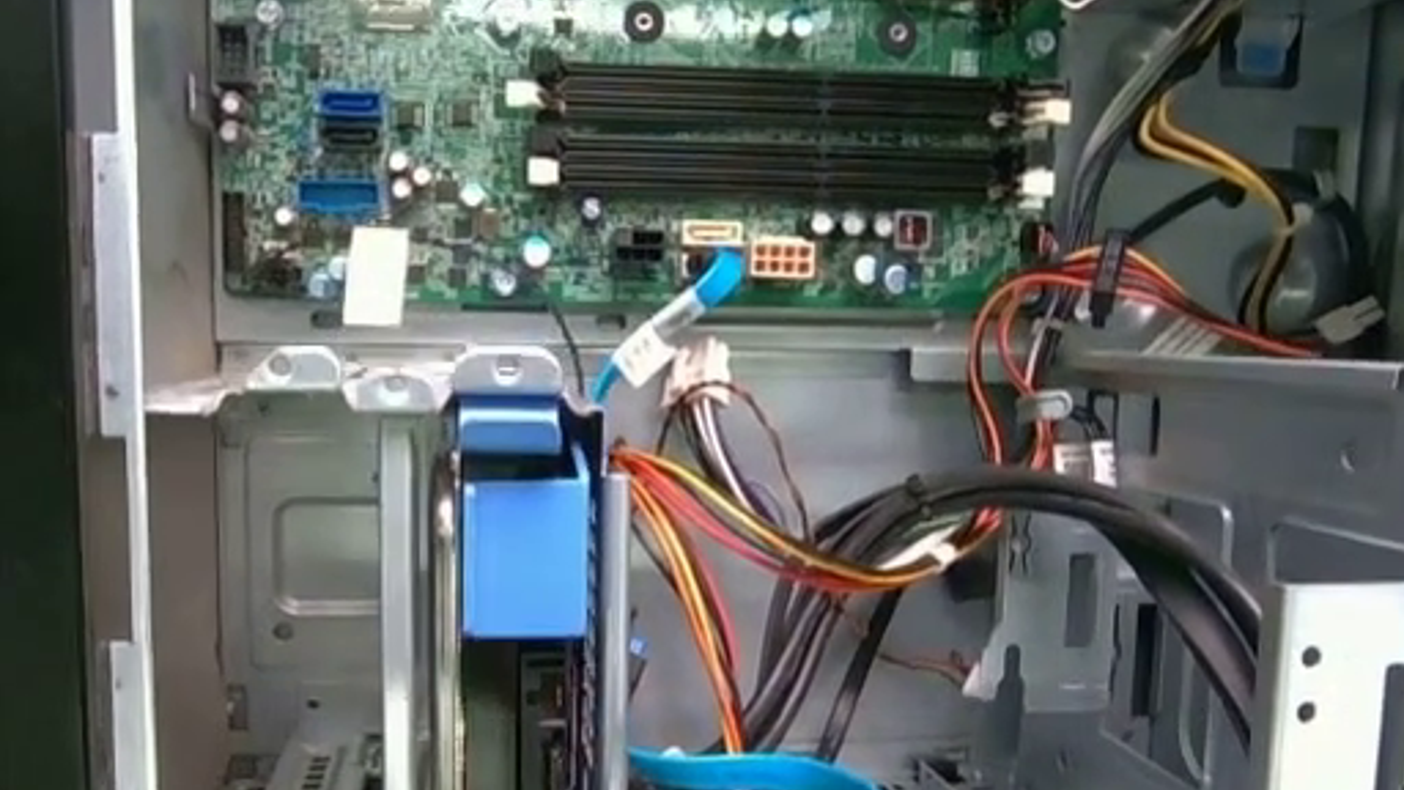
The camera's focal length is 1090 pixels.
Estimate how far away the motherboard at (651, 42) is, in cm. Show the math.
True size ≈ 24.4 cm
Edge pixels: (215, 42), (1059, 42)
Size in the image = 1059 - 215 = 844 px
Distance = focal length * true size / size in the image = 1090 * 24.4 / 844 = 31.5 cm
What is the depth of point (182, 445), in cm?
28.8
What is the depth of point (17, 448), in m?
0.16
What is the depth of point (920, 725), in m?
0.36
